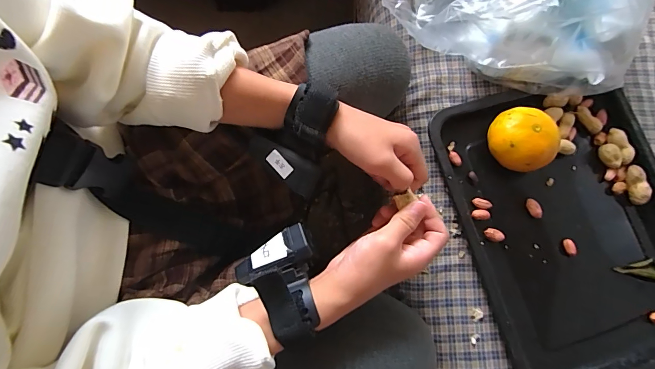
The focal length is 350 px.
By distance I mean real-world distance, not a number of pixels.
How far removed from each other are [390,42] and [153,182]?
25.2 centimetres

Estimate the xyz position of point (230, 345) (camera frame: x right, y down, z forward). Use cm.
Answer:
(-6.6, 10.9, 23.7)

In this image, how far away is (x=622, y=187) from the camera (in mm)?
378

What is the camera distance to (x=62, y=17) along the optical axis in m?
0.203

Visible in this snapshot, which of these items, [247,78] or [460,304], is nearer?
[247,78]

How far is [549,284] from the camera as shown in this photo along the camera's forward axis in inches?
14.11

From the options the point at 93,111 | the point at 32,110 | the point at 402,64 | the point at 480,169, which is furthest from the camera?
the point at 480,169

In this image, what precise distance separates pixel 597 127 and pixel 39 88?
0.504 m

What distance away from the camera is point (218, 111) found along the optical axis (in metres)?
0.278

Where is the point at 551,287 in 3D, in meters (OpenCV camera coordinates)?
(0.230, 0.105, 0.358)

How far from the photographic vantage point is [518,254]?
36.1 centimetres

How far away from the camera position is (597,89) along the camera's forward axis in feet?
1.203

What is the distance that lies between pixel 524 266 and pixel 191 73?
0.360m

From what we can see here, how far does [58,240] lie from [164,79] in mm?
137

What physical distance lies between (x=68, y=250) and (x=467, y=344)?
354mm

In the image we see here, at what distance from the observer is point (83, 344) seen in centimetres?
21.3

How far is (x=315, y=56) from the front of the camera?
316 mm

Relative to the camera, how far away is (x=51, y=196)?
0.244 metres

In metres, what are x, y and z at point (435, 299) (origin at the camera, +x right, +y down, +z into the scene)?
(0.109, 0.116, 0.354)

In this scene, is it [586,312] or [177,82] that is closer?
[177,82]

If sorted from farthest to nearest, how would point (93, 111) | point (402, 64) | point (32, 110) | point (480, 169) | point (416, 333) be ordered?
point (480, 169) > point (402, 64) > point (416, 333) > point (93, 111) > point (32, 110)

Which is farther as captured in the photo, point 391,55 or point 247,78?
point 391,55

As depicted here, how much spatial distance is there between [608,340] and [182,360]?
1.312 ft
